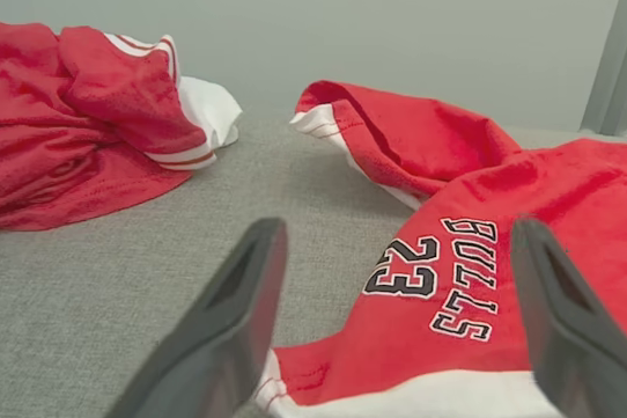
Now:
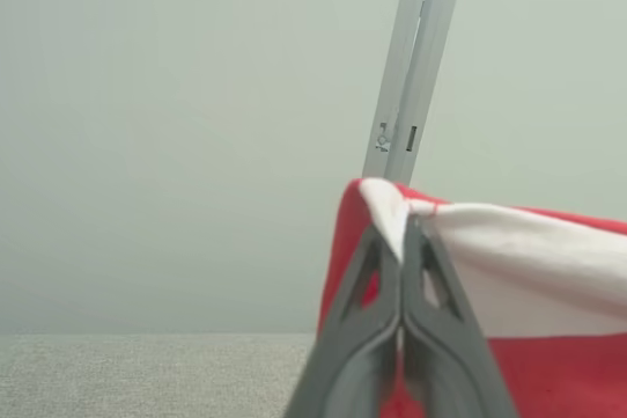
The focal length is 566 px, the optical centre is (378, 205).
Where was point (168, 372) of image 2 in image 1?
hidden
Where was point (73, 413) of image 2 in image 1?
hidden
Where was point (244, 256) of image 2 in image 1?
[492, 77]
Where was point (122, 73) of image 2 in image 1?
out of view
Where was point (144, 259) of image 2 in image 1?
[400, 77]
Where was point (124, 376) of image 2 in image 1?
hidden
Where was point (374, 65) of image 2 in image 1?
out of view
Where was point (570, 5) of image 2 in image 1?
out of view
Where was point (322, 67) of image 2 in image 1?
out of view
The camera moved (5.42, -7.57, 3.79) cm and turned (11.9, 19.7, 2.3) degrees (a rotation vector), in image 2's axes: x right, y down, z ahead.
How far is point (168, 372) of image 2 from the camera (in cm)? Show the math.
Same point in image 1: hidden, so can't triangulate
Depth by eye ≈ 38.8 cm
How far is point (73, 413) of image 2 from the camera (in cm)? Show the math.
Same point in image 1: hidden, so can't triangulate
Depth by eye ≈ 32.9 cm
